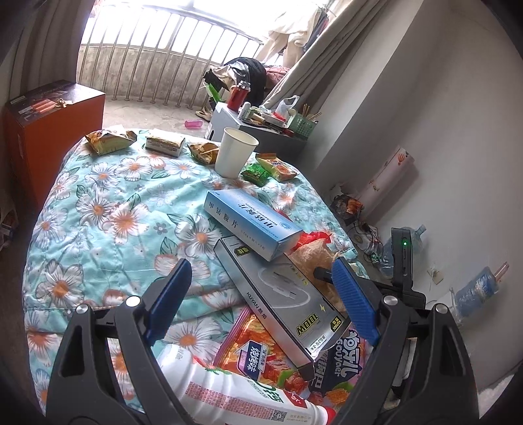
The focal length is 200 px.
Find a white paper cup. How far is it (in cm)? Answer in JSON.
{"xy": [237, 146], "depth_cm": 34.6}
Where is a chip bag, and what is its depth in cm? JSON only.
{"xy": [249, 351], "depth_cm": 17.4}
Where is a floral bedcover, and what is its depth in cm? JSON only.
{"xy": [120, 216], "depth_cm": 21.5}
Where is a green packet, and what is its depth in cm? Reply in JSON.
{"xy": [253, 173], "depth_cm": 42.6}
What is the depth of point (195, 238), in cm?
25.2
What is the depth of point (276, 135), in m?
1.14
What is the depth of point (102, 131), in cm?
27.4
